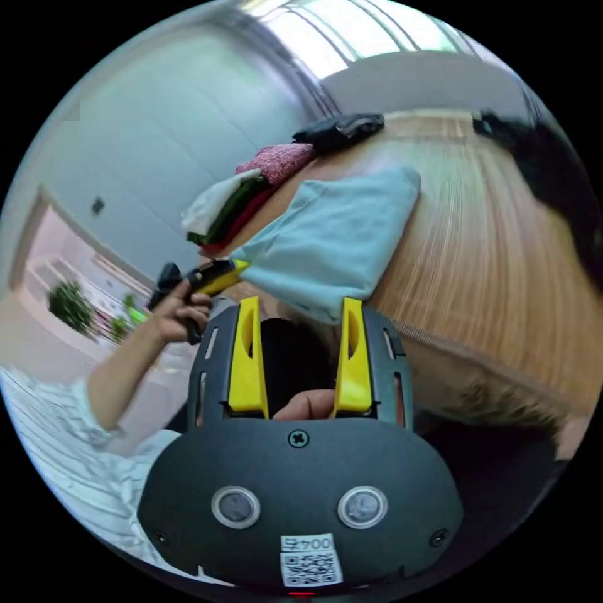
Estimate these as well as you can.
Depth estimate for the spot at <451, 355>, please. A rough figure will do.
Looks like 14 cm.
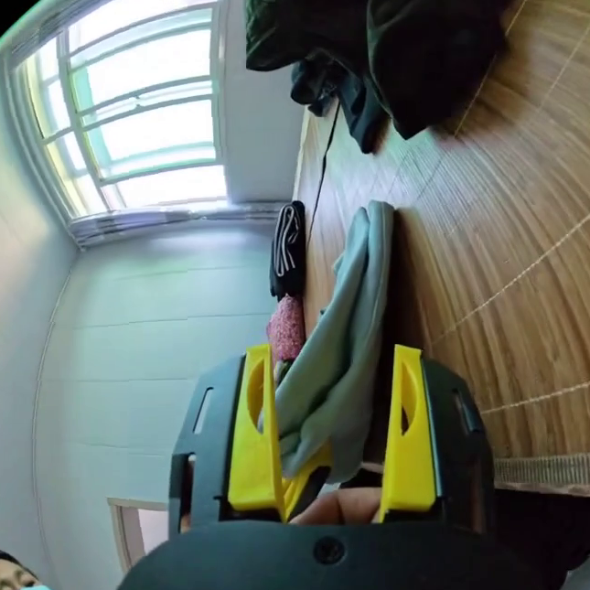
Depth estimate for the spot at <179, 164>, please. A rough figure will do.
Looks like 220 cm.
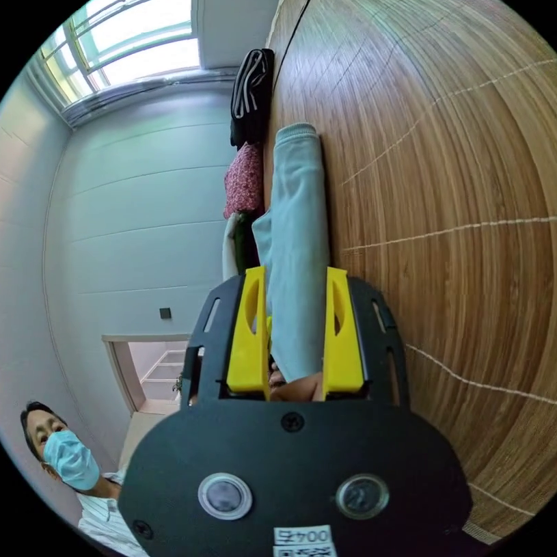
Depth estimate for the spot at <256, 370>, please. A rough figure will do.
Looks like 7 cm.
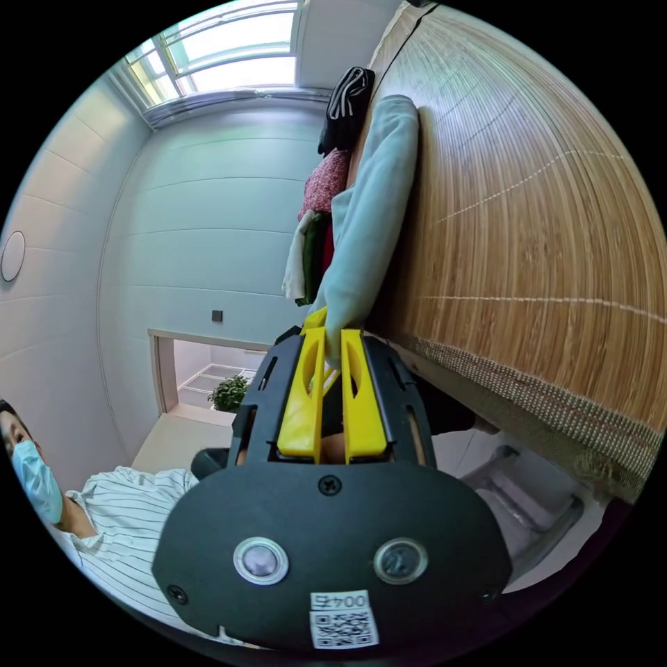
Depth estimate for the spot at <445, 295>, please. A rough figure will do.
Looks like 12 cm.
